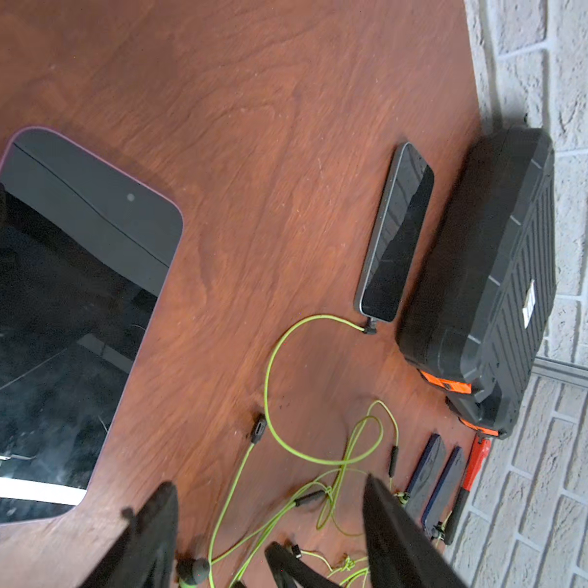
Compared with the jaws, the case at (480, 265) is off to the right.
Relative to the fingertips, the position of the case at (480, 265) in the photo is higher.
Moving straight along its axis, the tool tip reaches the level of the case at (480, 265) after 24.7 centimeters.
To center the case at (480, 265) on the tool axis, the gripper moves 20.8 centimeters right and 3.0 centimeters down.
